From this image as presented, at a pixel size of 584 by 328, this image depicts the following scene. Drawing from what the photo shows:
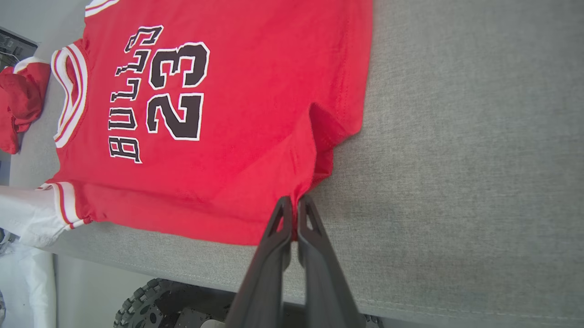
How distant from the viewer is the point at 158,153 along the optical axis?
0.213 metres

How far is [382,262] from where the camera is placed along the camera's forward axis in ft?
0.438

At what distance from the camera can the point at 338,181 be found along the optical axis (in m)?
0.144

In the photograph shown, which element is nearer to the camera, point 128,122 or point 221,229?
point 221,229

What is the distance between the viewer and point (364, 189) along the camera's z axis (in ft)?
0.455

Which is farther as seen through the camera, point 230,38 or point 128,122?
point 128,122

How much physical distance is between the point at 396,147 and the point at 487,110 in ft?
0.161

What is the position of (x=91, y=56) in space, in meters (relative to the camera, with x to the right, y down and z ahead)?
(-0.265, -0.165, 0.284)

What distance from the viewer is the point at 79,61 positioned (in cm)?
28.4

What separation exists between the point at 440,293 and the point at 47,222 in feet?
1.128

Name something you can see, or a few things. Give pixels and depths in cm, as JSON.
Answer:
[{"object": "garment", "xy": [237, 100], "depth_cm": 17.6}]

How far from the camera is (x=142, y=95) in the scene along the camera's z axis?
227 millimetres

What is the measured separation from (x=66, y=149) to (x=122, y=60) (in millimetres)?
151

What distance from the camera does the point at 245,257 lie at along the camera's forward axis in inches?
6.78

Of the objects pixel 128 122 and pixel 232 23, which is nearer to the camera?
pixel 232 23

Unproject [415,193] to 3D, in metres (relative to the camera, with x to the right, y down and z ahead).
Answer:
(0.071, 0.007, 0.129)

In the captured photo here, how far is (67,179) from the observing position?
28.3 cm

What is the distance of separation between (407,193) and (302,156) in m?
0.065
